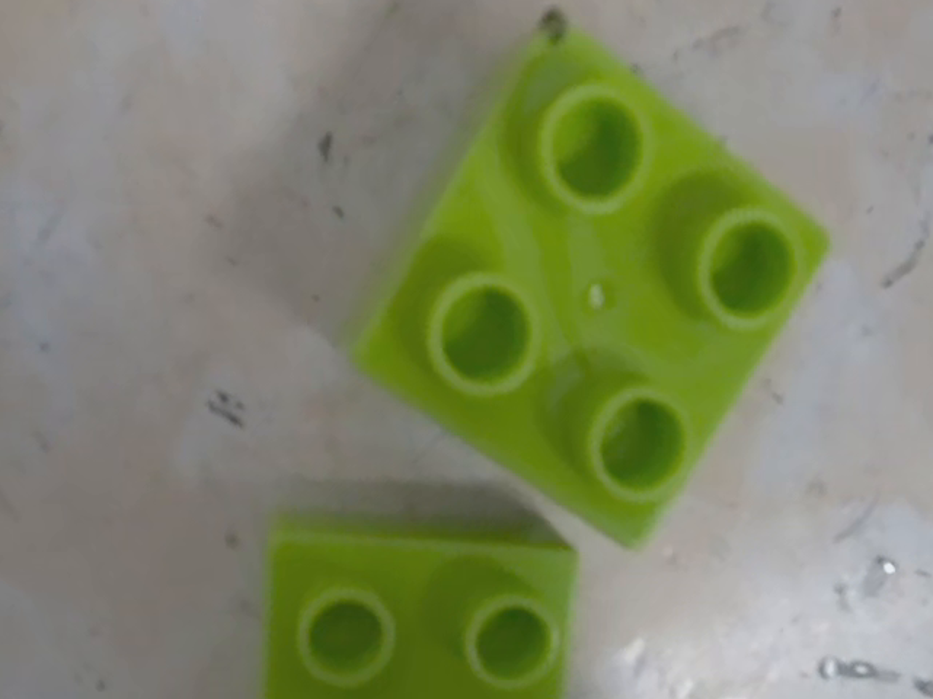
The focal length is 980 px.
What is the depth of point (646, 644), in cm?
10.8
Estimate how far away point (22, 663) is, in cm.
9.8
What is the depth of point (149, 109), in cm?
9.0
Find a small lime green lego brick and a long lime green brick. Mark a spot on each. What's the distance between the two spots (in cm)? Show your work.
Small lime green lego brick: pixel (603, 270), depth ≈ 8.1 cm
Long lime green brick: pixel (418, 622), depth ≈ 9.4 cm
Offset in the image plane ≈ 3.3 cm
Depth offset = 9.4 - 8.1 = 1.3 cm
Distance = √(offset in the image plane² + depth offset²) = √(3.3² + 1.3²) = 3.5 cm
